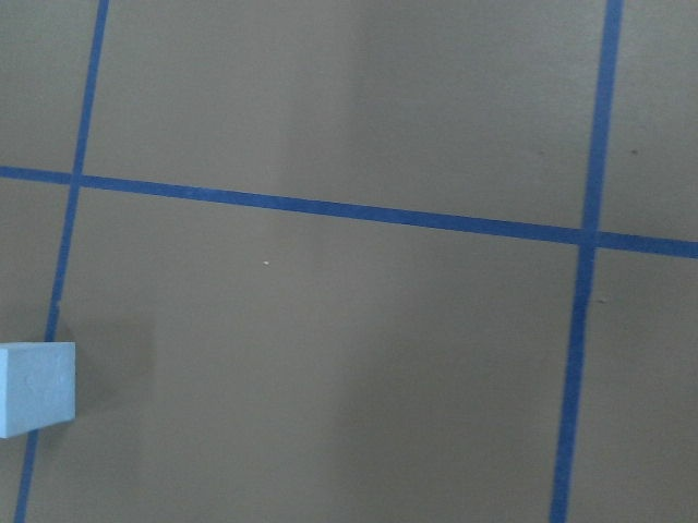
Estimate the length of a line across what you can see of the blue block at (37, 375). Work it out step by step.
Actual size ≈ 6.2 cm
Edge pixels: (37, 342), (37, 427)
Size in pixels = 427 - 342 = 85 px
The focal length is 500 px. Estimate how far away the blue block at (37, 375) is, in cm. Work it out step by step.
Distance from the camera = focal length * actual size / size in pixels = 500 * 6.2 / 85 = 36.5 cm
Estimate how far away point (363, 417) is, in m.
0.34
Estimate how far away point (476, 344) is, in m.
0.33
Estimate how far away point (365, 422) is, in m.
0.34
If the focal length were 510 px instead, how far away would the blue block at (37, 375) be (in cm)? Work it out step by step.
Distance from the camera = focal length * actual size / size in pixels = 510 * 6.2 / 85 = 37.2 cm
